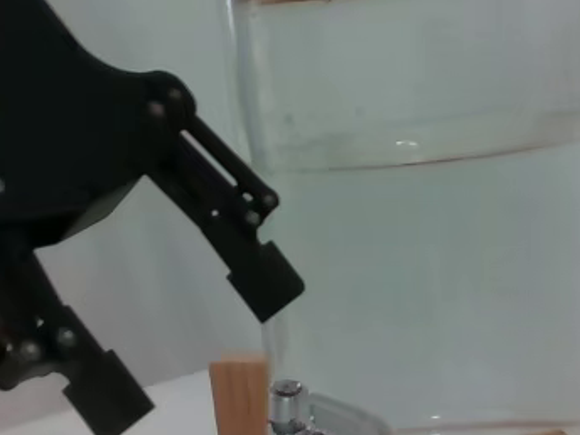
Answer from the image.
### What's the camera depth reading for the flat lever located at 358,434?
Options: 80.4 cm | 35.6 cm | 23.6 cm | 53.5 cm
35.6 cm

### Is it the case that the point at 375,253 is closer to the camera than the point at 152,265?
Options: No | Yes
Yes

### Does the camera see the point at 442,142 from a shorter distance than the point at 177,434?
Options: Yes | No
Yes

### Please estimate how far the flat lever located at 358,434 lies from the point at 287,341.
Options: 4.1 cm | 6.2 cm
4.1 cm

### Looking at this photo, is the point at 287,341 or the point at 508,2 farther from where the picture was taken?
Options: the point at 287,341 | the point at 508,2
the point at 287,341

